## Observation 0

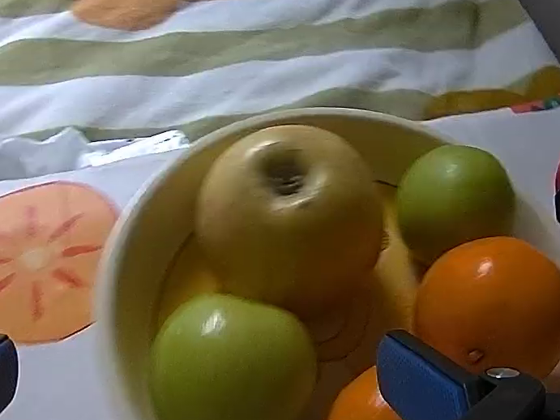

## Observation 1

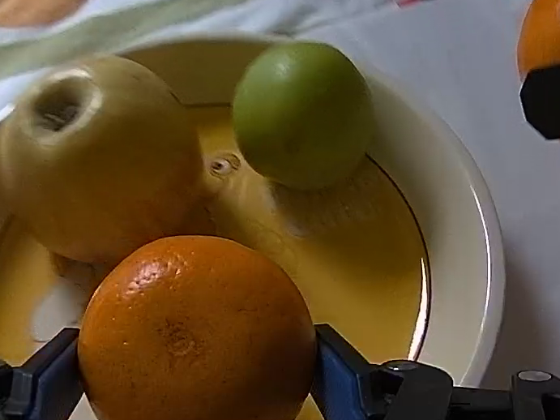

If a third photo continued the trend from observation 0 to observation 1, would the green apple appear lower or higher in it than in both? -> higher
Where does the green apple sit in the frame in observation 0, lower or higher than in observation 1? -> lower
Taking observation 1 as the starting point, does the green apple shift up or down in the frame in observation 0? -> down
